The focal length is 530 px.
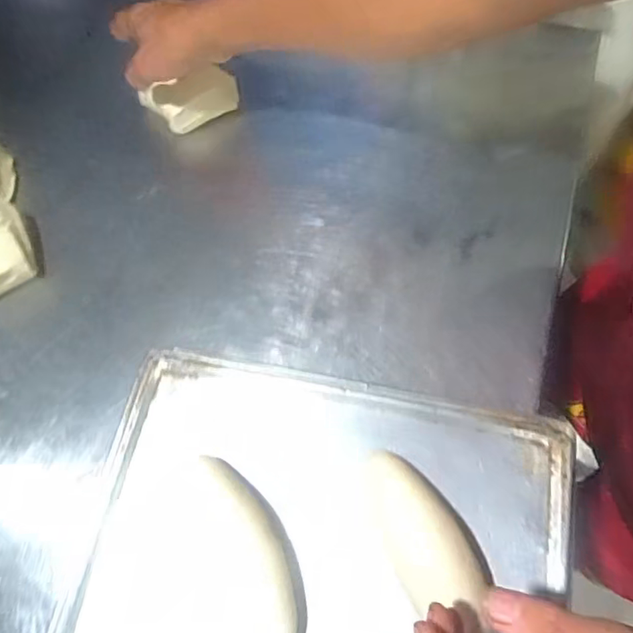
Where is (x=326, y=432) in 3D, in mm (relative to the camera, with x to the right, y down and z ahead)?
(8, 90, 415)

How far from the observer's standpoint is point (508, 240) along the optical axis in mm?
485

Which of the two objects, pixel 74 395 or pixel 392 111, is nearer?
pixel 74 395

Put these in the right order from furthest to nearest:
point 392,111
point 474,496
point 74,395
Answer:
point 392,111
point 74,395
point 474,496

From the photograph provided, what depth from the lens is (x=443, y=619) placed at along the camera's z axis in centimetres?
27.3

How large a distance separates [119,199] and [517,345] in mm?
414

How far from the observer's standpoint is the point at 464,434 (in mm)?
409

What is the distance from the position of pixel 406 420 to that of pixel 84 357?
0.941 feet

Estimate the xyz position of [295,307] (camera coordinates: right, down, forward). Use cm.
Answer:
(-1.9, -0.8, 47.5)

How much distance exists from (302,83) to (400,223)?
21.1 cm

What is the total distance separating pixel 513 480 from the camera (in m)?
0.39

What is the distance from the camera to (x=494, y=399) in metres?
0.43

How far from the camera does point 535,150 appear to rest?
53.8cm

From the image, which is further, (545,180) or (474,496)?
(545,180)

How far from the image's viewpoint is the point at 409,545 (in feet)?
1.15

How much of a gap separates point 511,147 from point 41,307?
48.3 centimetres

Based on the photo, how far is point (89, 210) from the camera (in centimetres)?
55.8

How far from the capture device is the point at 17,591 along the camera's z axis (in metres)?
0.39

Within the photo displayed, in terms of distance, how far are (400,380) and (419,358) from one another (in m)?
0.03

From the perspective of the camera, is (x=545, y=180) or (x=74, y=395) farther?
(x=545, y=180)

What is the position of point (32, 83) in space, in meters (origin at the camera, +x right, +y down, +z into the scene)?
(-0.352, -0.288, 0.654)

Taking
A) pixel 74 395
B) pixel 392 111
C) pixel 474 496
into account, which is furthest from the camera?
pixel 392 111

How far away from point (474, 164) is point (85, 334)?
0.40 m
